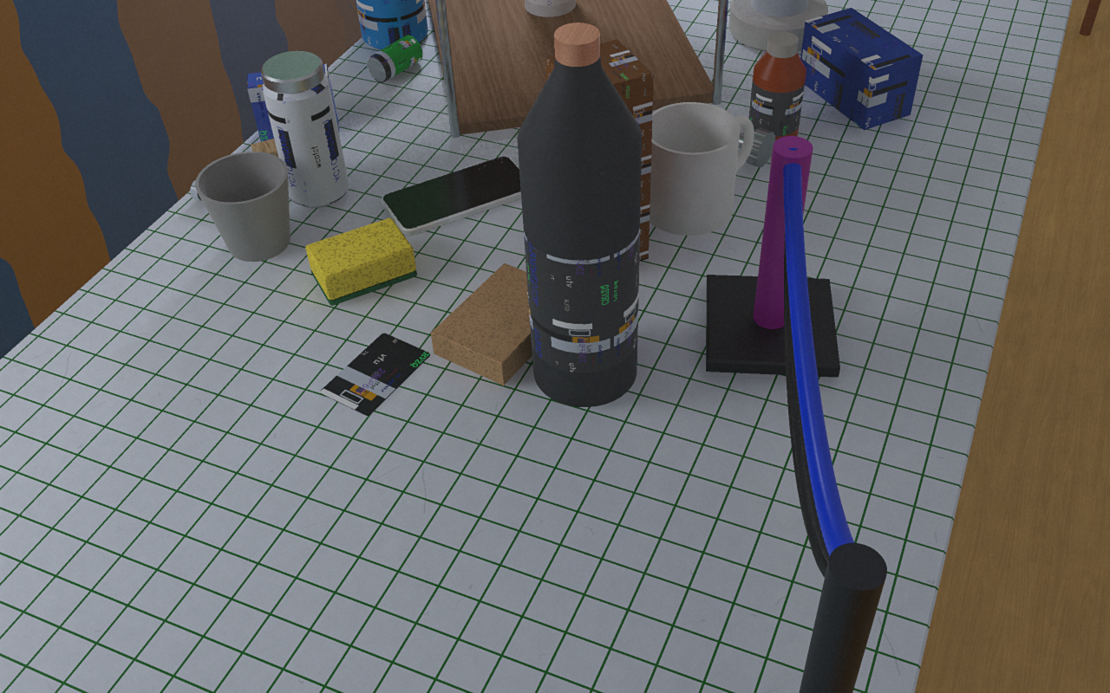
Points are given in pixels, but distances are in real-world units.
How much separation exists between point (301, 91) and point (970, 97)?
72.5 centimetres

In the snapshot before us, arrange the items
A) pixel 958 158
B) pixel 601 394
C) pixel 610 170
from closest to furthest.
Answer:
pixel 610 170, pixel 601 394, pixel 958 158

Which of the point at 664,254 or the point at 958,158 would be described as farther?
the point at 958,158

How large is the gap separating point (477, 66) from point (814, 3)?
41.1 centimetres

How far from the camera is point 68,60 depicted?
1.341m

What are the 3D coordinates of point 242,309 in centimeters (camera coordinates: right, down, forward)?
(-28.5, -3.4, 102.1)

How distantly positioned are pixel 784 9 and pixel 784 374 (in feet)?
1.861

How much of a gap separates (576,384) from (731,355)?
0.137m

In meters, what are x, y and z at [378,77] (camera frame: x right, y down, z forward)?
(-0.205, -0.313, 1.301)

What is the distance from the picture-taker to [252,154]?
1069 millimetres

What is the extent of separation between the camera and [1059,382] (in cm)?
204.7

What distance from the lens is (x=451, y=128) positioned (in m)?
1.208

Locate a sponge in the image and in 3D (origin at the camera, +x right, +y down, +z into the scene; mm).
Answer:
(361, 261), at (-175, -77, 1011)

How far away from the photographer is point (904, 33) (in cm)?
134.6

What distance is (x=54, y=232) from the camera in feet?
4.558

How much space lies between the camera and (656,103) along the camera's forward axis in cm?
123.6

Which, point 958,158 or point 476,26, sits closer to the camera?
point 958,158

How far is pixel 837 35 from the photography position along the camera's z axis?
3.938ft
